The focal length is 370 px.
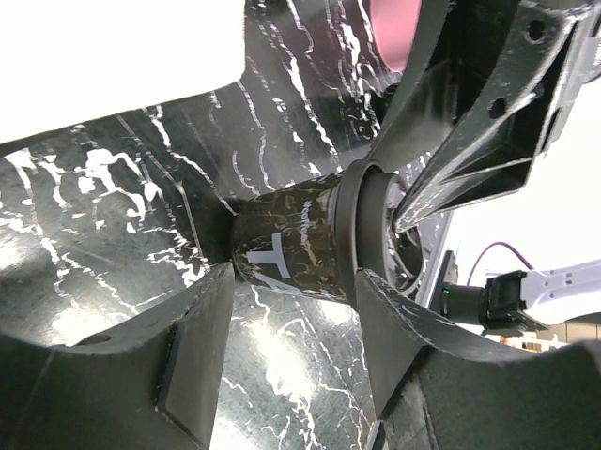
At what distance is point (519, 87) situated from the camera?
0.512 feet

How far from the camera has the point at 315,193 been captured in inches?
7.87

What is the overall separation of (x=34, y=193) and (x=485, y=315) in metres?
0.575

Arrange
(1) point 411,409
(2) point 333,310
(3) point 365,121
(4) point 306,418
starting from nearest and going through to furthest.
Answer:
(1) point 411,409
(4) point 306,418
(2) point 333,310
(3) point 365,121

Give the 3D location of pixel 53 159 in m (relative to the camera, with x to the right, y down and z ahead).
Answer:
(-0.114, -0.031, 0.166)

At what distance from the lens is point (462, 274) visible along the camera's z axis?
74.6 cm

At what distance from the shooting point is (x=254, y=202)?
239 millimetres

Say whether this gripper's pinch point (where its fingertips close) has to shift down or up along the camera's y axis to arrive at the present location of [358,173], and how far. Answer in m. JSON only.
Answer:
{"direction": "up", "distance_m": 0.047}

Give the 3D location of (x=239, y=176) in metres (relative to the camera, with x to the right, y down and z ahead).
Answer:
(-0.044, -0.037, 0.259)

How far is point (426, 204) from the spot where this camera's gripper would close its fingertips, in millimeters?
96

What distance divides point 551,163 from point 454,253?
0.864ft

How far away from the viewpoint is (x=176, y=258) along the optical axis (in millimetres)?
216

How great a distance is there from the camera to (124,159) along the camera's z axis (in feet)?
0.631

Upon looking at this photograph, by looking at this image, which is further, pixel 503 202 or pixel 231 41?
pixel 503 202

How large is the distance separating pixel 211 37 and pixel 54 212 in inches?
5.00

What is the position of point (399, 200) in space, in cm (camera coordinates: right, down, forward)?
(5.6, -1.6, 20.9)

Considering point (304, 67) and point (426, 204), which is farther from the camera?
point (304, 67)

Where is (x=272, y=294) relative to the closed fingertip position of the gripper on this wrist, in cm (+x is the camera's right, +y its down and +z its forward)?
(-2.1, 3.2, 13.5)

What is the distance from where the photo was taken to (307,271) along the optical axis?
19.8cm

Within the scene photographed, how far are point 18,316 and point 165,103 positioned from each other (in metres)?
0.132

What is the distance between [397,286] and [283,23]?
0.237 m

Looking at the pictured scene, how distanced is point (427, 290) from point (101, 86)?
1.746ft

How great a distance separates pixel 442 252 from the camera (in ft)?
2.112

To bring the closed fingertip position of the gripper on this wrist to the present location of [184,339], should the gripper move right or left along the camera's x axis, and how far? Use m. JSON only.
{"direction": "left", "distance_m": 0.025}

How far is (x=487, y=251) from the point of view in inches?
35.26

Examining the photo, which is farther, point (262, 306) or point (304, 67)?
point (304, 67)

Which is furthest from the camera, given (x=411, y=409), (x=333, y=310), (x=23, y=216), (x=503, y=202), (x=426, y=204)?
(x=503, y=202)
